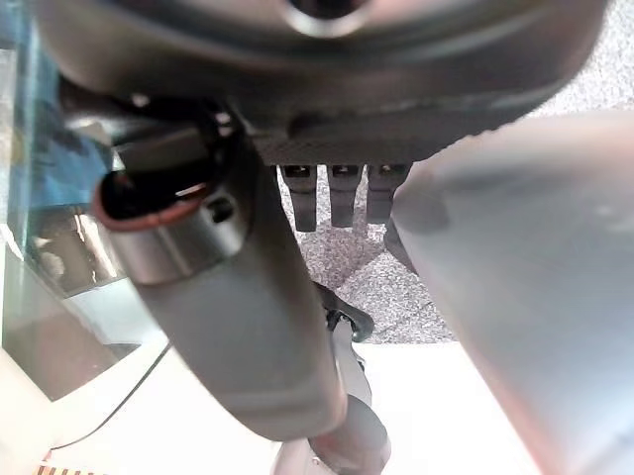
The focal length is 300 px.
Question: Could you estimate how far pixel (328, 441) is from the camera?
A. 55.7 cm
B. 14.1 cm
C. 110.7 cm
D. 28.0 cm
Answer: D

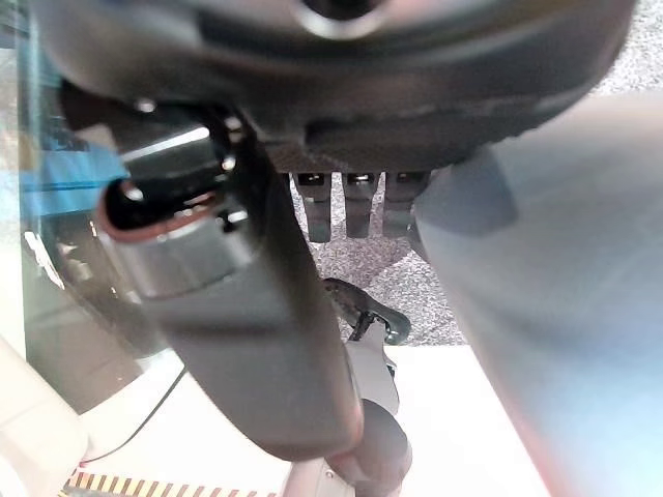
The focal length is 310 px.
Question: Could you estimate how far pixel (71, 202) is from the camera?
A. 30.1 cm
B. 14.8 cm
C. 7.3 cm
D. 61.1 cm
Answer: A

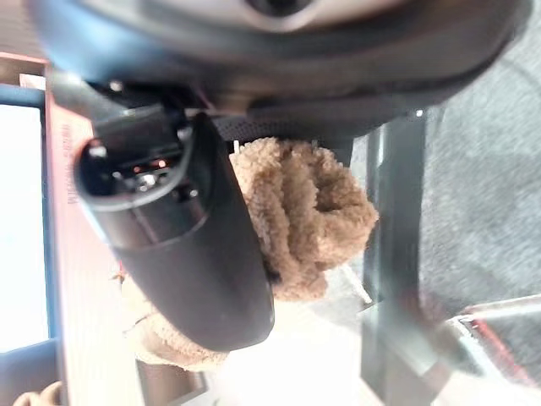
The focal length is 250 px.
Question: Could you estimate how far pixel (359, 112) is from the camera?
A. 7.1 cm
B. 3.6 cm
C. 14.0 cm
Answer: A

